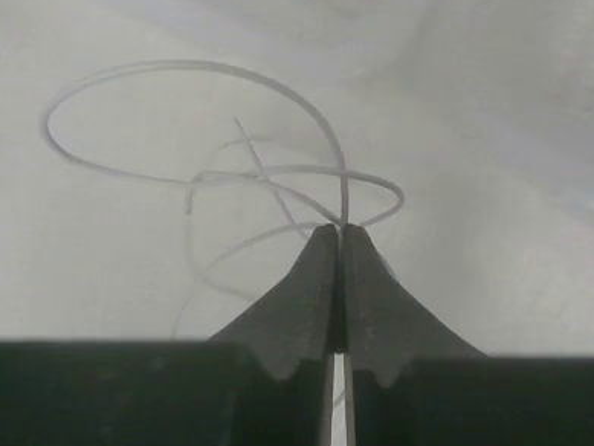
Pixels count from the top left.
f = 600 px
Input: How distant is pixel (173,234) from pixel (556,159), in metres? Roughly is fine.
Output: 0.21 metres
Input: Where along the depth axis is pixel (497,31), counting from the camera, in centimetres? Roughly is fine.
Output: 29 centimetres
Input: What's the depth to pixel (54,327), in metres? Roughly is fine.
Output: 0.37 metres
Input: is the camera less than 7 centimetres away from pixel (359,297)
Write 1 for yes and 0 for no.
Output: 0
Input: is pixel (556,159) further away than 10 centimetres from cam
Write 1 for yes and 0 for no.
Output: 1
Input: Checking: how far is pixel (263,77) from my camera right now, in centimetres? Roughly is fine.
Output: 33 centimetres
